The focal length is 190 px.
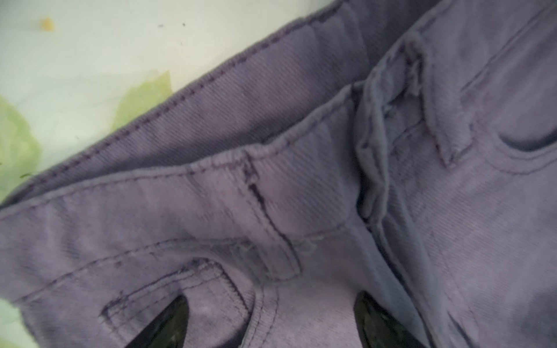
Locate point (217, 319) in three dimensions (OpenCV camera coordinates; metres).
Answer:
(-0.026, 0.060, 0.095)

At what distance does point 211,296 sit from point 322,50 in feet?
0.363

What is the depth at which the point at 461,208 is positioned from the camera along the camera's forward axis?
0.094 meters

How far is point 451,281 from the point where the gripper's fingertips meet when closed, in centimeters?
9.5

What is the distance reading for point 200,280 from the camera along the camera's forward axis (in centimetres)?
8.9

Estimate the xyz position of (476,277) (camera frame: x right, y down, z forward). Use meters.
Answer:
(0.109, 0.044, 0.103)

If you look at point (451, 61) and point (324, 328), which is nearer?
point (451, 61)

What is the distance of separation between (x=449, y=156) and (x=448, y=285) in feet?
0.207

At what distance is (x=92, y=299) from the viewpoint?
8.5 centimetres

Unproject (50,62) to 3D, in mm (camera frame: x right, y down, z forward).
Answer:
(-84, -45, 74)

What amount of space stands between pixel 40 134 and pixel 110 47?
0.043m

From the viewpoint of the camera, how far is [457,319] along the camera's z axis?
10.6cm

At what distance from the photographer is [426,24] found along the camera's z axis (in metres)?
0.073

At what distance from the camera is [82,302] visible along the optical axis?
8.4cm

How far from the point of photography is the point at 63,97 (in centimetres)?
7.7

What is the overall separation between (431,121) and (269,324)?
112 millimetres

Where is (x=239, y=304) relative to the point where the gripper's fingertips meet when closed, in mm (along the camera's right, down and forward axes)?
(-15, 1, -1)

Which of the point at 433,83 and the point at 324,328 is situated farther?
the point at 324,328

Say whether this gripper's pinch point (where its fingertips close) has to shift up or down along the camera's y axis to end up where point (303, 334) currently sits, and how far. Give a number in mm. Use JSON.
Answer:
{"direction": "down", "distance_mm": 18}

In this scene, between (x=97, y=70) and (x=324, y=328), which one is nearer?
(x=97, y=70)

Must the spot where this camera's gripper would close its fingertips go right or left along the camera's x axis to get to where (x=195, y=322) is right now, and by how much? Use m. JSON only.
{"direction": "left", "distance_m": 0.036}

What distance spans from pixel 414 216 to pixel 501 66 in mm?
67

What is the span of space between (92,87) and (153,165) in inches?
1.46

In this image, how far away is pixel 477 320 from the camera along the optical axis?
0.354 feet

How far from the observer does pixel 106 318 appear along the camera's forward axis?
0.287 feet
